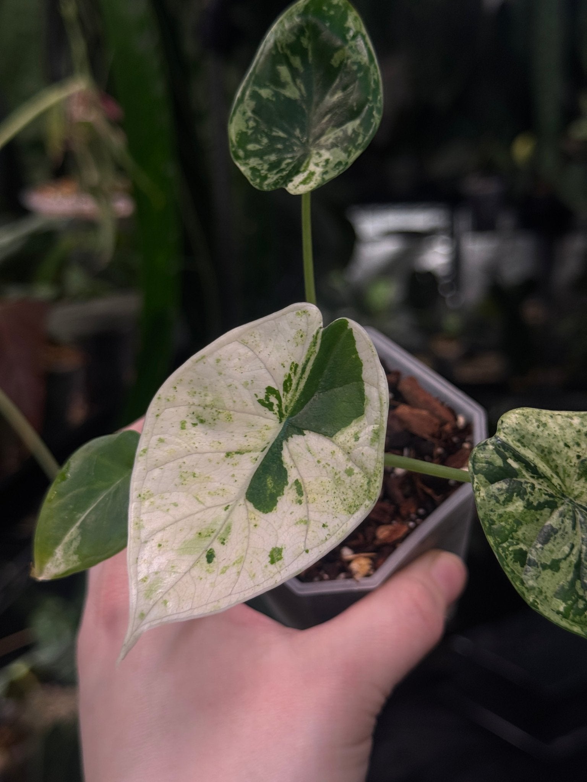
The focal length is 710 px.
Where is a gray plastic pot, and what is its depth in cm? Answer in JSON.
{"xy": [418, 542], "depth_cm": 22.9}
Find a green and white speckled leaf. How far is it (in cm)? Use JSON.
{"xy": [253, 464], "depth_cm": 17.5}
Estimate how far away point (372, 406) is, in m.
0.17
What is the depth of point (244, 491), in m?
0.17
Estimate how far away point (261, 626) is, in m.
0.24
